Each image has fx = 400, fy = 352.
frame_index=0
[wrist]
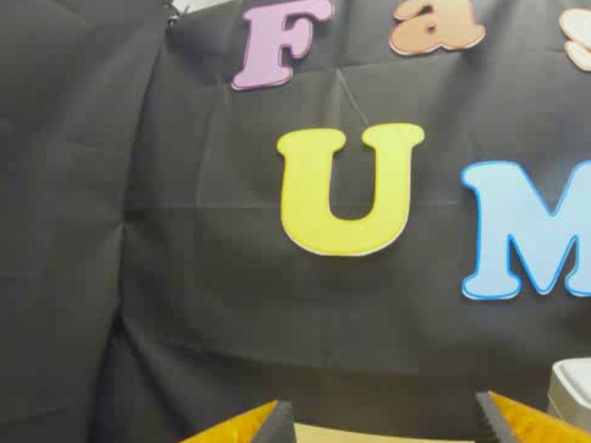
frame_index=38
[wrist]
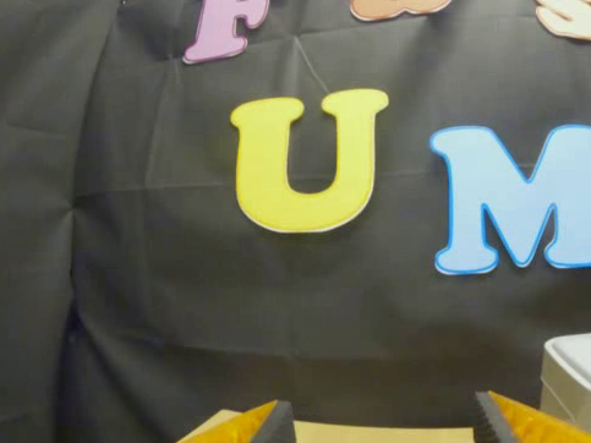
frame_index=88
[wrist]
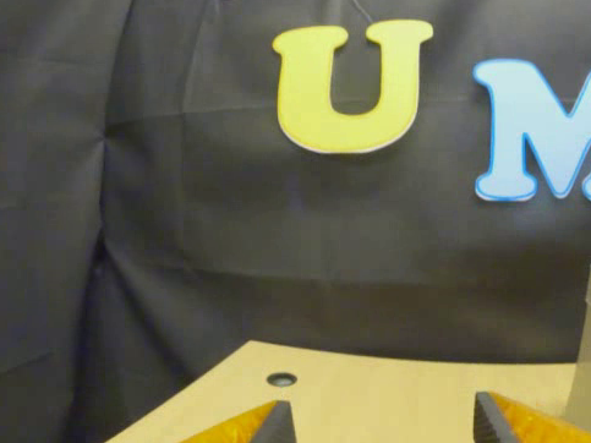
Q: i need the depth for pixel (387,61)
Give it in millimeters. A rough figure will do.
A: 758mm
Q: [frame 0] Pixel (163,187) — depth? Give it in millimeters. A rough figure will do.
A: 1116mm
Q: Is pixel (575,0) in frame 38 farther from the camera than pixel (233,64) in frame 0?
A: no
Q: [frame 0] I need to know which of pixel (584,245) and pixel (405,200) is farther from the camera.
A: pixel (405,200)
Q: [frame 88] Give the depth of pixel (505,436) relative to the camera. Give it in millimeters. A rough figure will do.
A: 90mm
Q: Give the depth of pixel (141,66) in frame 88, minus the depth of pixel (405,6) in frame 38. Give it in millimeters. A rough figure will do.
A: 152mm
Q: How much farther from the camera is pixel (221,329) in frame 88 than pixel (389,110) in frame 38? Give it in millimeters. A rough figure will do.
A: 142mm
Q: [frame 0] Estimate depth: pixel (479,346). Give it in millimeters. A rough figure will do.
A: 718mm
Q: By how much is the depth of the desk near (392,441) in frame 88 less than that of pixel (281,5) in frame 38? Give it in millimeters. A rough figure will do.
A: 427mm
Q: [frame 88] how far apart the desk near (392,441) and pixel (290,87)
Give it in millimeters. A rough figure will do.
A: 799mm
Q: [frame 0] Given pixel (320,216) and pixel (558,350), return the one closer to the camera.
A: pixel (558,350)
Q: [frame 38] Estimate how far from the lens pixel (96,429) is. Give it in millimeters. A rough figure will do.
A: 953mm
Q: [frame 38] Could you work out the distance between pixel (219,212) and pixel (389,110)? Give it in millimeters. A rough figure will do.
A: 456mm
